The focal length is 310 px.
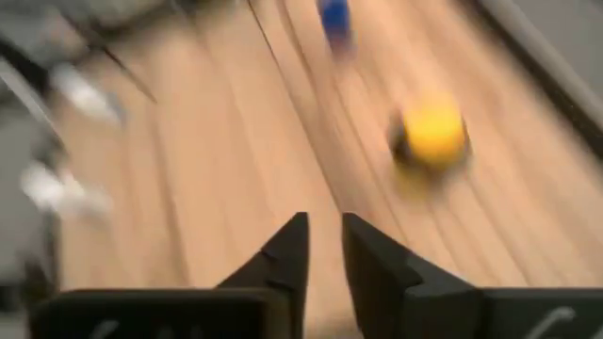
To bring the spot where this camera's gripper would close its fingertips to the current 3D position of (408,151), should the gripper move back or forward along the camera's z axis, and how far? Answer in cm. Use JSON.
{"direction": "forward", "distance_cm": 16.5}

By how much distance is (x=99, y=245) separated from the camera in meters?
0.467

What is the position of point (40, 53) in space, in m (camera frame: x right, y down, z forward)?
(-0.515, -0.238, 0.605)

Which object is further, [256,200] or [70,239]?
[70,239]

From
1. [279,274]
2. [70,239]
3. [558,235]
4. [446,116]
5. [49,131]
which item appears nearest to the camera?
[279,274]

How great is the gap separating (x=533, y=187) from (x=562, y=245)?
6.5 cm

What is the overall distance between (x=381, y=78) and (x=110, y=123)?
46.8cm

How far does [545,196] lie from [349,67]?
296 mm

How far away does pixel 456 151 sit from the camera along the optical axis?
0.261 metres

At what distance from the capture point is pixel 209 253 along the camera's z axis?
372mm

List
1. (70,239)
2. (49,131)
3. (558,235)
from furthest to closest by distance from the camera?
(49,131) > (70,239) > (558,235)

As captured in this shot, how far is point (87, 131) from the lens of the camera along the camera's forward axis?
0.555m

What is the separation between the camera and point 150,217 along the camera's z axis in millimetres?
460

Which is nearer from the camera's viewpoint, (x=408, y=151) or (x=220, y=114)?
(x=408, y=151)

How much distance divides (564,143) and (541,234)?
11.2 cm

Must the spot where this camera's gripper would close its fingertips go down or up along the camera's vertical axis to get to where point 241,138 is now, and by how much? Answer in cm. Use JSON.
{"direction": "up", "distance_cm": 6.4}

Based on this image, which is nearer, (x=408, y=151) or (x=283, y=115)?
(x=408, y=151)

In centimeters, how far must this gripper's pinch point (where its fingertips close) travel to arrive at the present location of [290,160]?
27.6

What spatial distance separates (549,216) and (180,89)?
0.504 m

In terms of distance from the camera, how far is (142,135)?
51.6 centimetres

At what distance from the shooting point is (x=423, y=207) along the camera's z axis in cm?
36.6

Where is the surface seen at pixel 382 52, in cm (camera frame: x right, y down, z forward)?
(12.1, -17.8, 45.0)

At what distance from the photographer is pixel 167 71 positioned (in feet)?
1.808

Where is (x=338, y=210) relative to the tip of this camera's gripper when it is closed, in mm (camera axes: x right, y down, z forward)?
(34, 24, 241)

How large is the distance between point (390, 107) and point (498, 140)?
13.7 centimetres

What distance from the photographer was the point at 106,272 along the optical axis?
448 mm

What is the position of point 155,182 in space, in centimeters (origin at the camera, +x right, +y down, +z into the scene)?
(-22.4, 1.4, 47.7)
